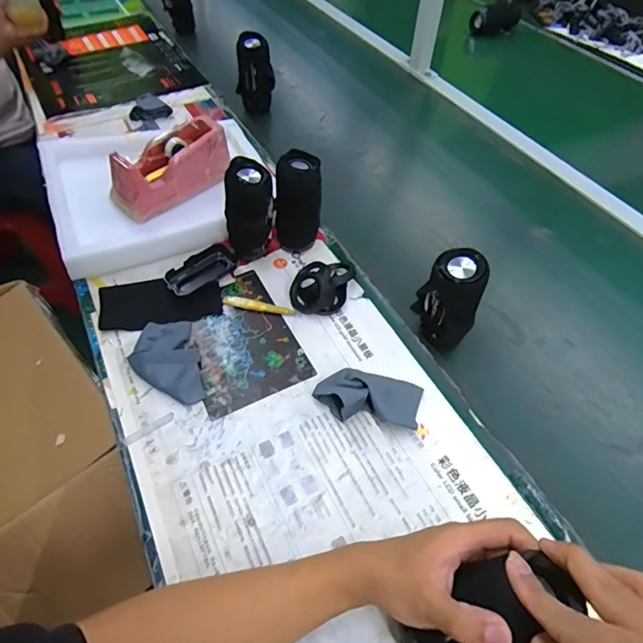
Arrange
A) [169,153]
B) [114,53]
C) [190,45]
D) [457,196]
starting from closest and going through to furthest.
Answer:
[169,153] → [457,196] → [114,53] → [190,45]

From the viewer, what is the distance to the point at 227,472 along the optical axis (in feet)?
1.631

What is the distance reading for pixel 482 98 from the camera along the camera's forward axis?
1423 mm

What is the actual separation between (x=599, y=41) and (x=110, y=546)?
175.3cm

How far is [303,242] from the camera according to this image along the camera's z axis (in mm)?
702

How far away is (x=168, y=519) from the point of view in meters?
0.464

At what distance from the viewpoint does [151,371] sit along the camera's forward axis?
1.812 feet

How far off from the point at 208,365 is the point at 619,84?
1321mm

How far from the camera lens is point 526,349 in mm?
610

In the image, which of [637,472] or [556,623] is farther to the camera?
[637,472]

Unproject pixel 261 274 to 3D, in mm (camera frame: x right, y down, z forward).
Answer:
(-93, -73, 683)

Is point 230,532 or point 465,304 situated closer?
point 230,532

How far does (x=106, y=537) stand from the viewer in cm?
54.5

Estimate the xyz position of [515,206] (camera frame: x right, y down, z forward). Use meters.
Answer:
(0.357, -0.211, 0.803)

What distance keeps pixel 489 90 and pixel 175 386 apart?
1400mm

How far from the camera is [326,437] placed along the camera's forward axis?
52.4 centimetres

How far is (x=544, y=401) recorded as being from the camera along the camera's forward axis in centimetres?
56.9

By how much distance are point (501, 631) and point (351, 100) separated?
1.171 m

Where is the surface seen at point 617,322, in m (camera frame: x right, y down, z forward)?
(0.454, 0.002, 0.671)

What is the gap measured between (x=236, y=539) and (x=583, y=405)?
0.458 metres

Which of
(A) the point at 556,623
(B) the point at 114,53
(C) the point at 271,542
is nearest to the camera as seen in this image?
(A) the point at 556,623

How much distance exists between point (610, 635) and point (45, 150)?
3.092 feet

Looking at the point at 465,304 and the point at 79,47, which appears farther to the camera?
the point at 79,47
